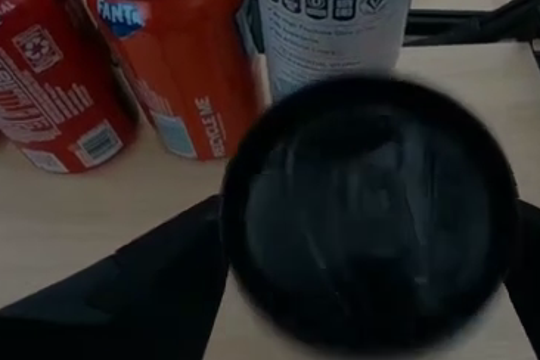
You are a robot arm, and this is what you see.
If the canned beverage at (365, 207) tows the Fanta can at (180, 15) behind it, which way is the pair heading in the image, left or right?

right

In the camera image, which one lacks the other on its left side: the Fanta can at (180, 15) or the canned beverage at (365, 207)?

the Fanta can

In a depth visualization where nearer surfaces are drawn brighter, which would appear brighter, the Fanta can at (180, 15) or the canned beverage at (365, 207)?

the canned beverage

